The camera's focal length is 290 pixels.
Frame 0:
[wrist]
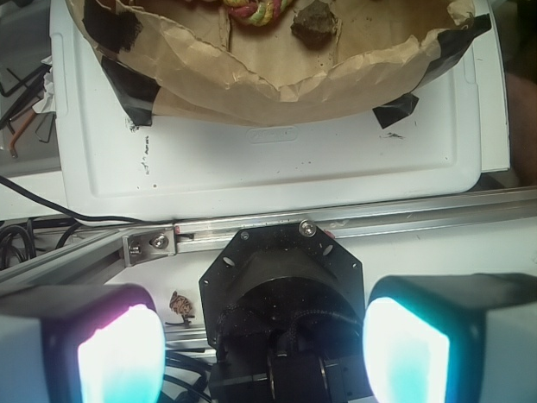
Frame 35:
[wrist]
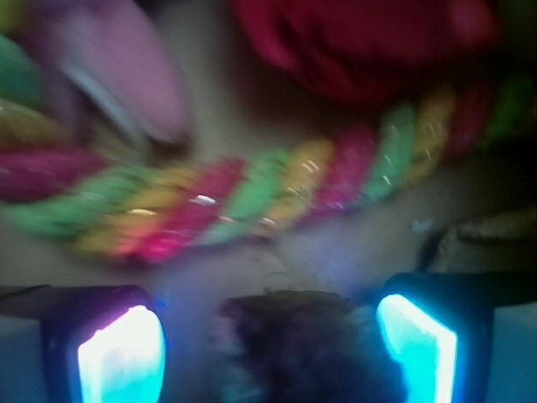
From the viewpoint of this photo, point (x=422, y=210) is 74 mm away.
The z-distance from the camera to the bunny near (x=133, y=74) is 52 mm.
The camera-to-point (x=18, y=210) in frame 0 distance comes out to 260 mm.
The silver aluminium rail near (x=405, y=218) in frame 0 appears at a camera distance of 258 mm.
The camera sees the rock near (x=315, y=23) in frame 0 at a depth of 250 mm.
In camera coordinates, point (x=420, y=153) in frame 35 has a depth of 59 mm.
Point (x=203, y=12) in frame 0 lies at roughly 250 mm from the camera.
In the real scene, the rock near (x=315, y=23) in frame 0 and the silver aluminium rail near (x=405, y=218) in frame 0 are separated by 191 mm, point to point.
